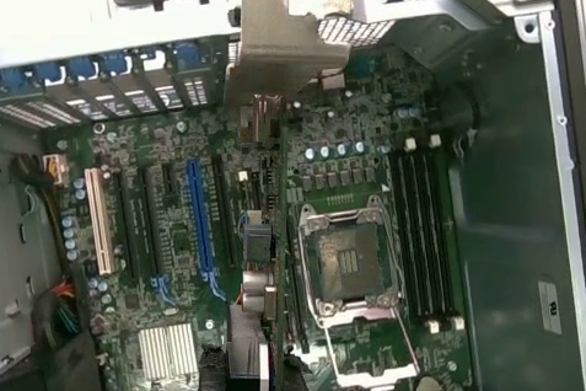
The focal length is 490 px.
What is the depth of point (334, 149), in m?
0.395
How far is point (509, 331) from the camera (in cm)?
33.6
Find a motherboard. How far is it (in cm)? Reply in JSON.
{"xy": [191, 220], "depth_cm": 40.0}
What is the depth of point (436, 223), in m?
0.396
